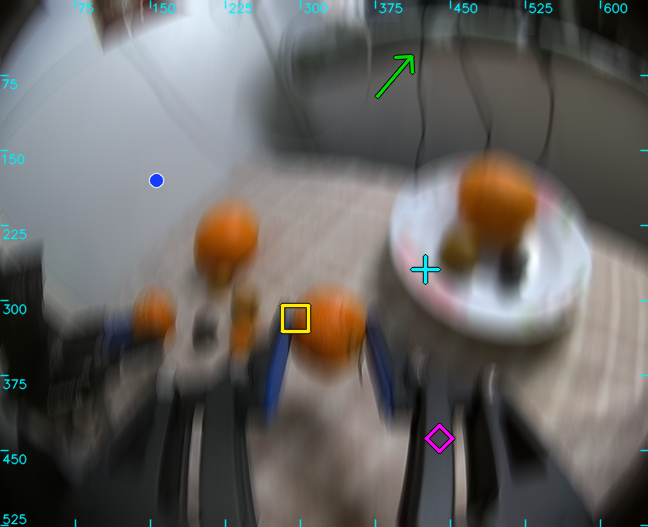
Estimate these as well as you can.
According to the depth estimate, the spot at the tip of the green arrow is 25.8 cm from the camera.
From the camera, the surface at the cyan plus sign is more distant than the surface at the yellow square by 5.5 cm.
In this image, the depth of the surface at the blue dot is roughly 33.7 cm.
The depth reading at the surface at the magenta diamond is 4.5 cm.
